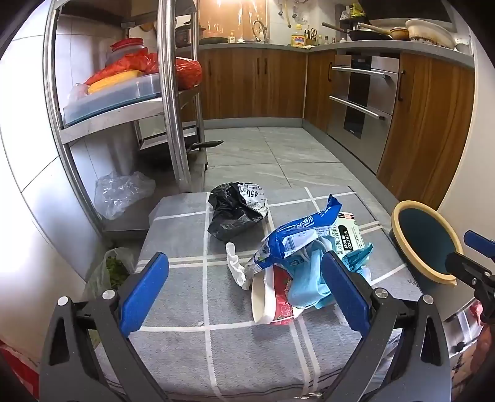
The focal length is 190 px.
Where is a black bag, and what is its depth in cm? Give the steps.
Pixel: (232, 215)
Edge pixels: (208, 227), (244, 198)
Apparent span = √((244 - 208)² + (227 - 198)²) = 46 px
True span ≈ 8.4 cm
Distance = focal length · true span / apparent span = 190 · 8.4 / 46 = 34.7 cm
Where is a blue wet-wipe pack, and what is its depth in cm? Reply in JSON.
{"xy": [312, 224], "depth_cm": 22.5}
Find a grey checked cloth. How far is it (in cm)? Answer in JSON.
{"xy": [200, 342], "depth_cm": 19.7}
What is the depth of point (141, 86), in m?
0.304
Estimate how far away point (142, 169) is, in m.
0.809
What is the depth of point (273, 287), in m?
0.223
